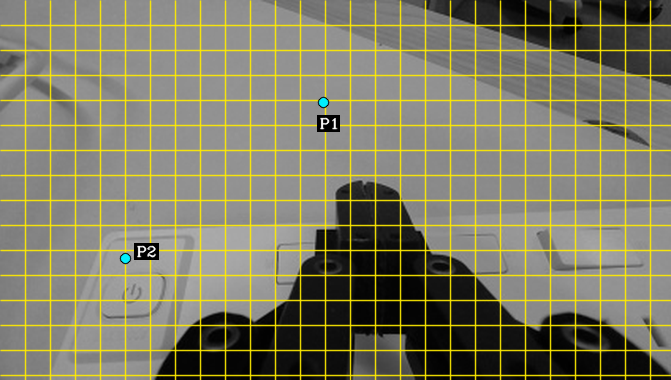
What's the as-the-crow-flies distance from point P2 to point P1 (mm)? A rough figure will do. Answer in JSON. {"estimate_mm": 126}
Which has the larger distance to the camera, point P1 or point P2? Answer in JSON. {"estimate": "point P1"}
